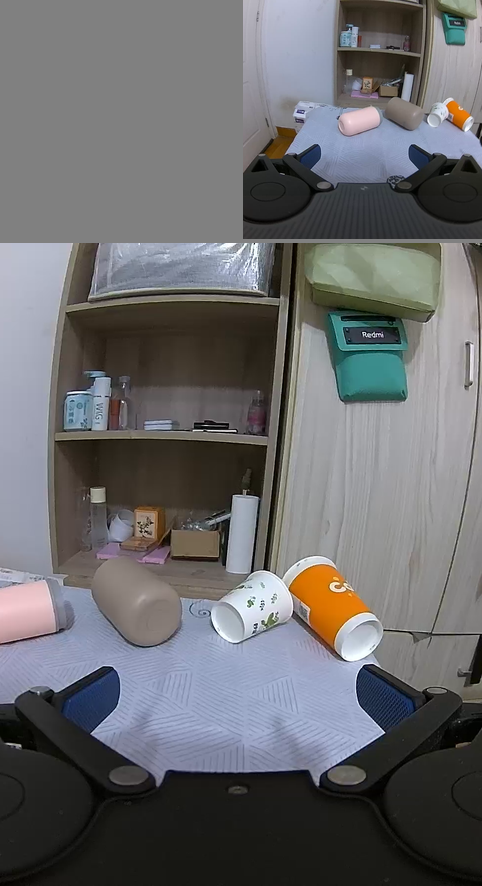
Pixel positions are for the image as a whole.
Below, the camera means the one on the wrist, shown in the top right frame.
The pale woven cloth seen at [372, 150] appears at a camera distance of 12.4 inches.
The spot at [474, 156] lies at a distance from the pale woven cloth seen at [372, 150] of about 11.8 inches.
The spot at [418, 182] is at a depth of 2.4 inches.
Seen from the camera, the spot at [248, 93] lies at a depth of 36.0 inches.
The distance from the spot at [418, 182] to the spot at [377, 14] is 41.4 inches.
The Euclidean distance from the spot at [314, 70] to the spot at [248, 93] measures 26.5 inches.
From the viewpoint of this photo, the spot at [474, 156] is 11.2 inches away.
